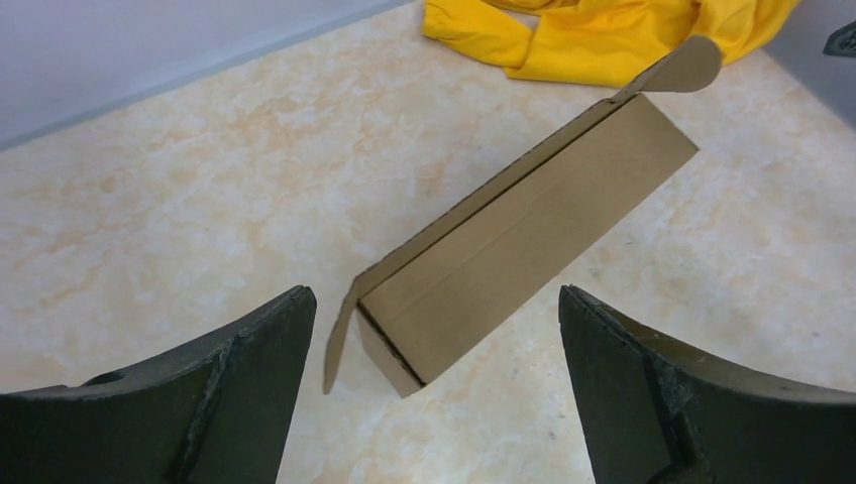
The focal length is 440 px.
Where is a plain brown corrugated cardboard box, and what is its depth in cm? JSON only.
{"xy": [441, 291], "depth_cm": 25.0}
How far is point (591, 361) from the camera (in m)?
0.116
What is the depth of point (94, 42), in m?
0.441
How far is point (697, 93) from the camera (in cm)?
58.2
